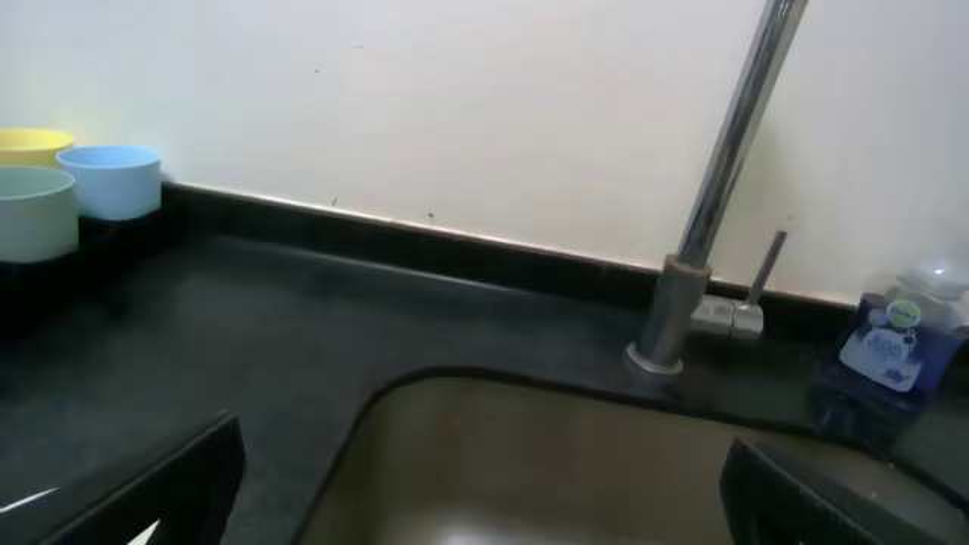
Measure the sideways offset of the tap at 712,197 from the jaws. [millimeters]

161 mm right to line up with the tap at 712,197.

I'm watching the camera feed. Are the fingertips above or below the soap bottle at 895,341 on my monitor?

The fingertips appear below the soap bottle at 895,341 in the picture.

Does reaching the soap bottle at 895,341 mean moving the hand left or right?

The soap bottle at 895,341? right.

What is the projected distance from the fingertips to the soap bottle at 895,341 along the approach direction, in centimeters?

Still 25.8 cm.

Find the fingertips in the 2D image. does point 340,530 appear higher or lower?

In the 2D image, point 340,530 appears lower than the fingertips.

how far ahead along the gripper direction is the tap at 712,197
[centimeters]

Approximately 27.6 cm.

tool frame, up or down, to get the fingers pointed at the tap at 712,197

In the gripper's own frame, the vertical direction toward the tap at 712,197 is down.

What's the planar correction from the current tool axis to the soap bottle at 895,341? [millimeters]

The alignment correction needed for the soap bottle at 895,341 in the gripper's own frame is 325 mm right and 155 mm down.

